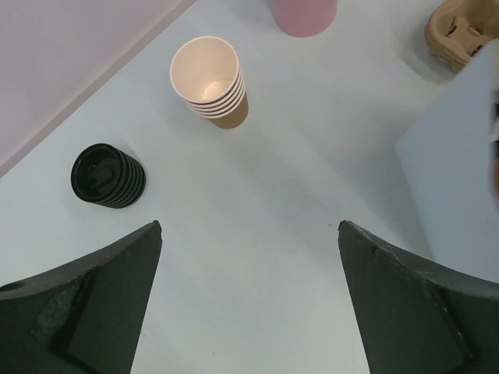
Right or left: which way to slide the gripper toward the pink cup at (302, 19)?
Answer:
right
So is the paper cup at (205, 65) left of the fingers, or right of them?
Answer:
left
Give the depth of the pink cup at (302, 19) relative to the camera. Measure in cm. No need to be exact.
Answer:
46 centimetres
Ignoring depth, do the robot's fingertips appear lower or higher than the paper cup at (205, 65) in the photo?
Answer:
lower
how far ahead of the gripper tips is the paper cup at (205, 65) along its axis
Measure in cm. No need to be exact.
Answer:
32 centimetres
